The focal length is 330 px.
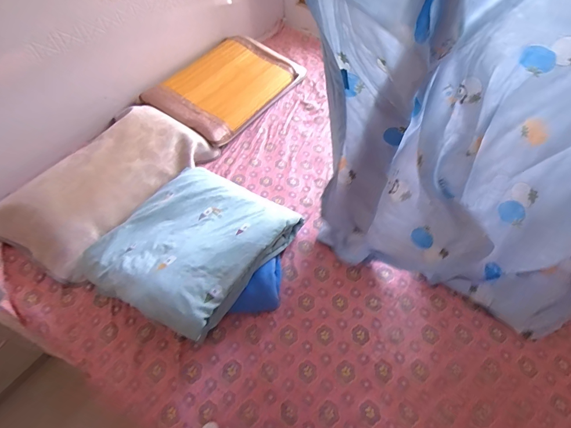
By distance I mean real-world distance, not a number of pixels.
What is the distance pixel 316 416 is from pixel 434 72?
89.5 centimetres

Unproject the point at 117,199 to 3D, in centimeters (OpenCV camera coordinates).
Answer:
(-52.7, -4.9, 112.7)

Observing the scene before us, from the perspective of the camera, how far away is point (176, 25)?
1.45 meters

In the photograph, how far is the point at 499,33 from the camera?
703mm

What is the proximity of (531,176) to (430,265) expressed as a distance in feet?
1.23

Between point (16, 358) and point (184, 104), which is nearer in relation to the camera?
point (16, 358)

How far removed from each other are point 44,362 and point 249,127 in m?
1.18

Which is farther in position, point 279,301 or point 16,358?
point 16,358

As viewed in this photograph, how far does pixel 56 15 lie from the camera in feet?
3.42

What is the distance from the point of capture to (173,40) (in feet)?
4.83

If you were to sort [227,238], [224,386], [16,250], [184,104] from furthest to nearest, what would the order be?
[184,104]
[16,250]
[227,238]
[224,386]

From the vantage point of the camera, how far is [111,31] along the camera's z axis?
3.996ft

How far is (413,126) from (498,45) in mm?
284

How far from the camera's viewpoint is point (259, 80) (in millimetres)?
1475

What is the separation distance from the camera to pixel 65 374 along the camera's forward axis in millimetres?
1308

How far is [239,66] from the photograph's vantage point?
147.7 cm

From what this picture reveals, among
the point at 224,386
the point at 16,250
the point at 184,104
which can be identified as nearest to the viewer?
the point at 224,386

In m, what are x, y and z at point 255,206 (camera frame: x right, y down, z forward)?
(-0.088, -0.026, 1.083)

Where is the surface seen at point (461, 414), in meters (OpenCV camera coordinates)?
(0.442, 0.499, 0.815)

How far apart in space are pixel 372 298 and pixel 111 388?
2.361 ft

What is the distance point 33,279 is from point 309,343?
0.83 meters

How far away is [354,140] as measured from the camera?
1.02 meters
